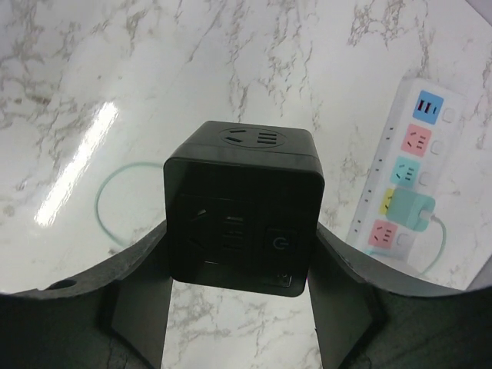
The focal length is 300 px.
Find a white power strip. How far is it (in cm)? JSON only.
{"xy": [419, 136], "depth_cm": 37.2}
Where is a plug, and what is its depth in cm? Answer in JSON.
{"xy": [410, 209], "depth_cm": 34.2}
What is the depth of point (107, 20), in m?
0.332
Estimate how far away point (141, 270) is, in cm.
9.2
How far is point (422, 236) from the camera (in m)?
0.428
